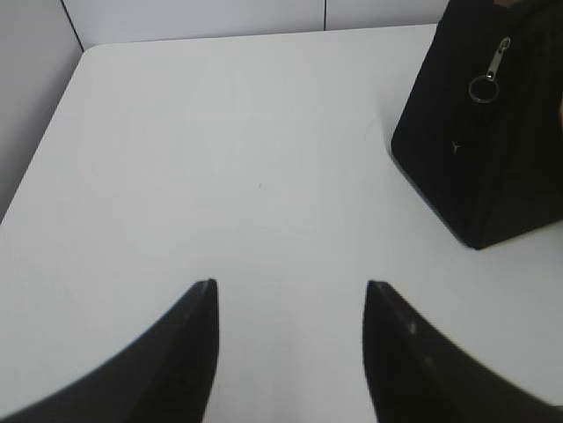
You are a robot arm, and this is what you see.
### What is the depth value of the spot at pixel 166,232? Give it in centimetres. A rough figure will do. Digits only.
40

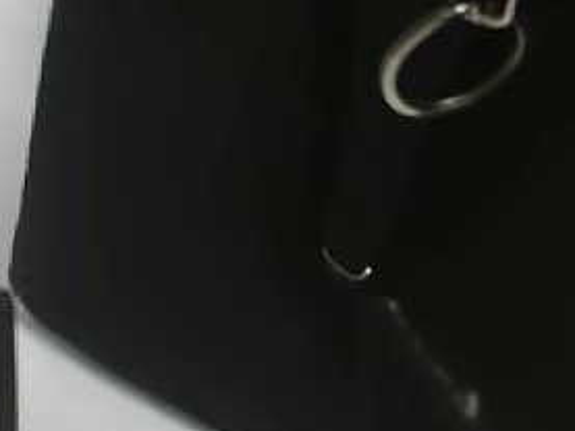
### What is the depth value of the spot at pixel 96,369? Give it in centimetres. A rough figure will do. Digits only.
22

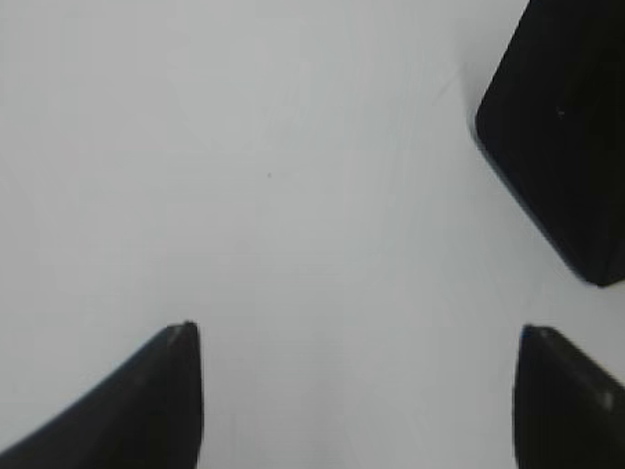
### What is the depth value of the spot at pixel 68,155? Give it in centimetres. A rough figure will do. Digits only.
45

